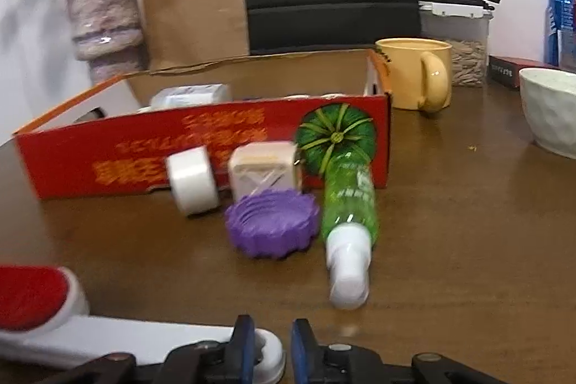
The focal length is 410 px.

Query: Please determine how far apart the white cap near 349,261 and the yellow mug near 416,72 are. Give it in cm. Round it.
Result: around 32 centimeters
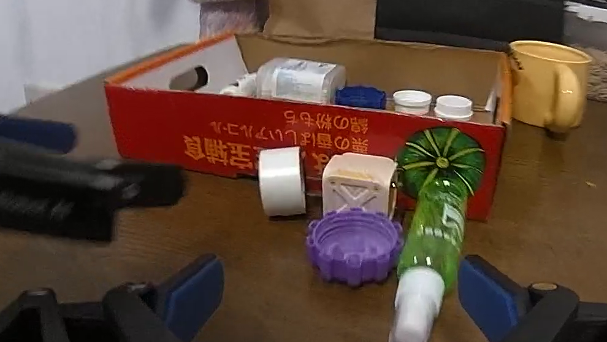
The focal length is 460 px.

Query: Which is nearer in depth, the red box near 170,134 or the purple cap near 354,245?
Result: the purple cap
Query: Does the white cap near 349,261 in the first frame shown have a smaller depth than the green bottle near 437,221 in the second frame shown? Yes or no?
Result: yes
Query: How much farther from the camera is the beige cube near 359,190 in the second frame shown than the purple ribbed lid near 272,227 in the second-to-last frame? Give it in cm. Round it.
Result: 5 centimeters
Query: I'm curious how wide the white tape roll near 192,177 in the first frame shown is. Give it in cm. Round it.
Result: around 3 centimeters
